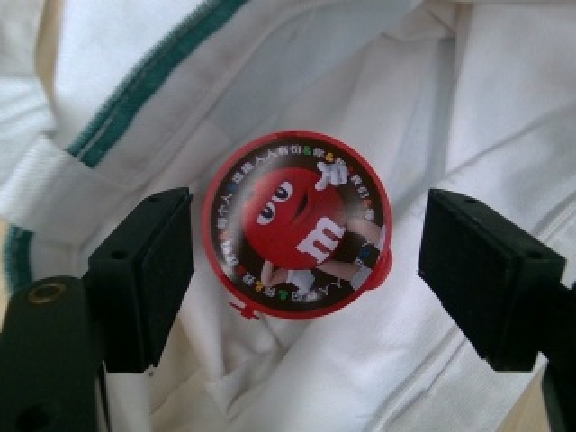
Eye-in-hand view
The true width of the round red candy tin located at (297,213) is 6.3 centimeters.
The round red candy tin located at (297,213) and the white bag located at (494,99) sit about 13.4 centimeters from each other.
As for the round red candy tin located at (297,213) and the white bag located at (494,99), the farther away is the white bag.
